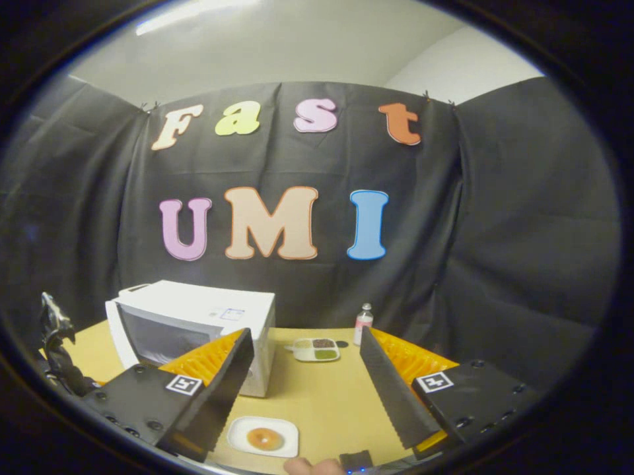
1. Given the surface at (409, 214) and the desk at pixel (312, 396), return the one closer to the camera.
The desk at pixel (312, 396).
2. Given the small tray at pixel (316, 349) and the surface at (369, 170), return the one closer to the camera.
The small tray at pixel (316, 349).
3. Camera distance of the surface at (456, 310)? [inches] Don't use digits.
Twenty-nine inches.
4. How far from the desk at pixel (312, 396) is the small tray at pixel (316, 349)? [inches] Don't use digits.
Ten inches.
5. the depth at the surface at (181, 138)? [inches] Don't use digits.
Thirty inches.
